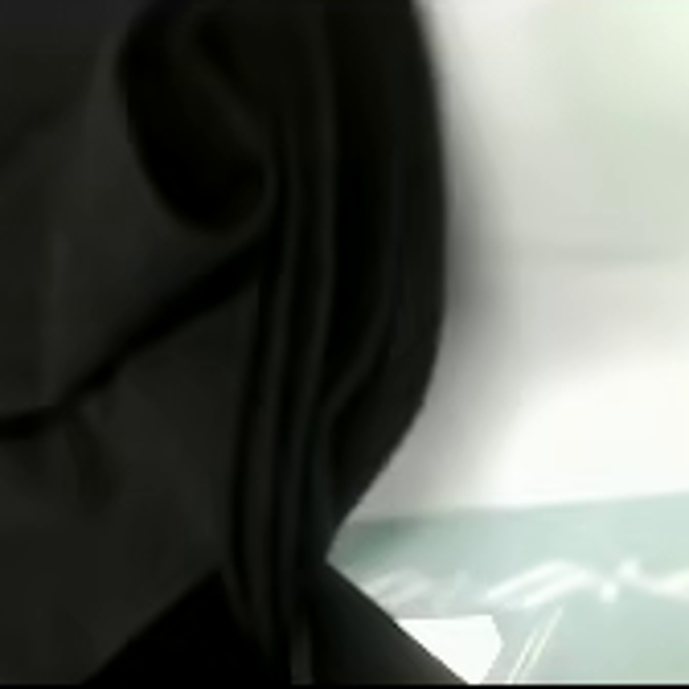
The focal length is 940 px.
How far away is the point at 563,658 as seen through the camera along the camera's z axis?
201mm

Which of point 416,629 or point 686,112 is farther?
point 416,629

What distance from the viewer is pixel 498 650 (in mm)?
206

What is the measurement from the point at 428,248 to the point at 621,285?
0.03 meters

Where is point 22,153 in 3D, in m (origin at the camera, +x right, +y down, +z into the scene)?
(-0.068, -0.040, 0.195)

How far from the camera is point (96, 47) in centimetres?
17.5

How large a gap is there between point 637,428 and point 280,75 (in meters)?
0.09

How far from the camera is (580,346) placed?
6.86 inches

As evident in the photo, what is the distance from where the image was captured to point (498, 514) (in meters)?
0.20

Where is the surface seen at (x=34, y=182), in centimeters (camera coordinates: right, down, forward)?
(-6.6, -3.5, 19.8)

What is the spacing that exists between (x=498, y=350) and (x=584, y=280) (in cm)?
2.2

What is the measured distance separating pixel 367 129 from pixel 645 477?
0.08 m

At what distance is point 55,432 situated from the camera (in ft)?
0.72

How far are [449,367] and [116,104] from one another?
8.2 cm

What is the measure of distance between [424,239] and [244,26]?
4.9cm

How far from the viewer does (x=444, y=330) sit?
0.605 feet

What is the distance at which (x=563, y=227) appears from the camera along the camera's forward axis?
0.543 feet

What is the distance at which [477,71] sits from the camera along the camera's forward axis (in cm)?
16.0

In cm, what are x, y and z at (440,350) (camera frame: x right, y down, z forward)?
(1.9, 0.1, 18.7)

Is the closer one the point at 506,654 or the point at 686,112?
the point at 686,112
